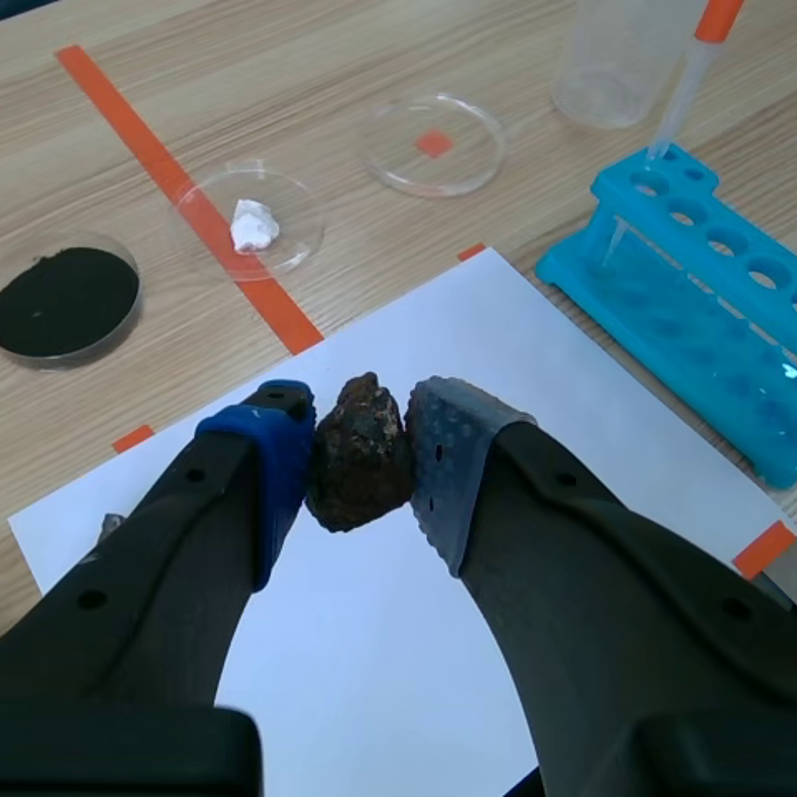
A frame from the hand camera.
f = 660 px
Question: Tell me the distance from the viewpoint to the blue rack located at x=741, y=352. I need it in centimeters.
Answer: 31.8

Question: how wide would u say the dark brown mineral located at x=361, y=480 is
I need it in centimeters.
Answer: 2.0

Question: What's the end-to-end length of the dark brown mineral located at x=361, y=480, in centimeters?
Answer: 3.0

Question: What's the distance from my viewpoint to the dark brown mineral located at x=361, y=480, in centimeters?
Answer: 13.0

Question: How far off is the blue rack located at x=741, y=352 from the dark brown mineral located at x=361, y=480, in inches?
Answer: 11.1

